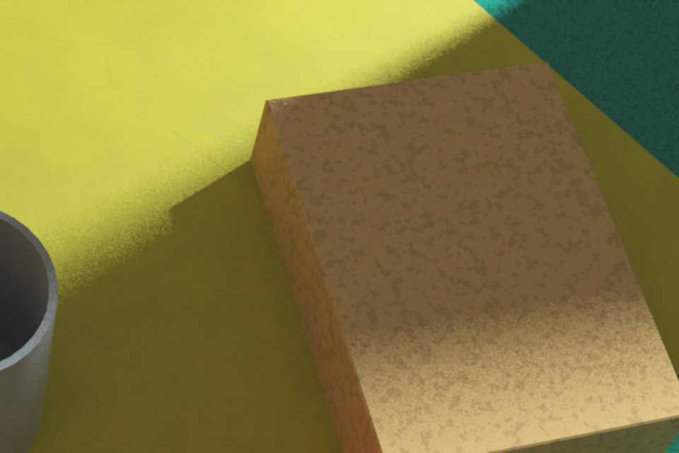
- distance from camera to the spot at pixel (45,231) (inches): 32.9
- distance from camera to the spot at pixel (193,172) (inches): 34.0
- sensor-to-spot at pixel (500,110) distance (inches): 33.6
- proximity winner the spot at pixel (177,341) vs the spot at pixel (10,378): spot at pixel (10,378)
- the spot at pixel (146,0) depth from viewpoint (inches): 35.7
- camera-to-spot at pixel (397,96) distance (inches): 33.4
